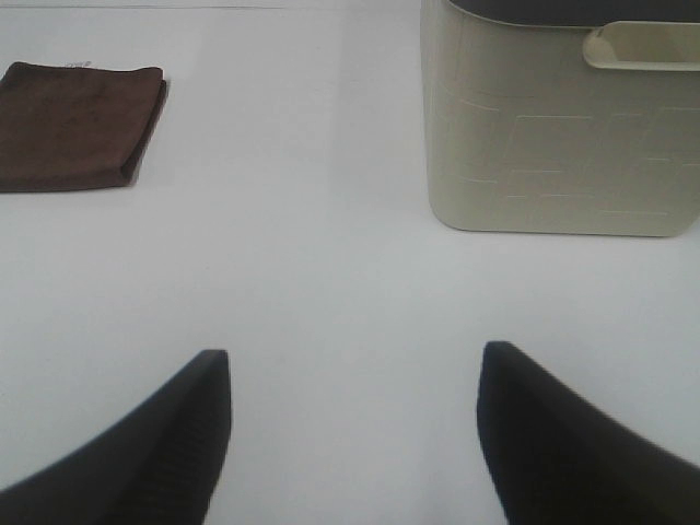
In this image, which is closer: the surface at (532,84) or the surface at (259,162)?
A: the surface at (259,162)
B: the surface at (532,84)

B

Measure how far the surface at (532,84) and the surface at (289,424) are from each other.
A: 10.3 inches
B: 6.4 inches

A

how far the surface at (552,254) from the surface at (213,321)
A: 3.6 inches
B: 10.7 inches
C: 18.5 inches
D: 6.3 inches

B

i need the depth for the surface at (36,470)
A: 13.3 inches
B: 64.0 inches
C: 29.2 inches

A

Distance between the surface at (590,481) and the surface at (36,470) please
A: 20.6 inches
B: 29.6 inches
C: 42.5 inches
D: 14.3 inches

D

From the camera, how far is the surface at (213,321)?
A: 16.0 inches
B: 8.3 inches
C: 30.7 inches

A

Which one is more distant from the lens: the surface at (552,254) or the surface at (289,424)?
A: the surface at (552,254)
B: the surface at (289,424)

A

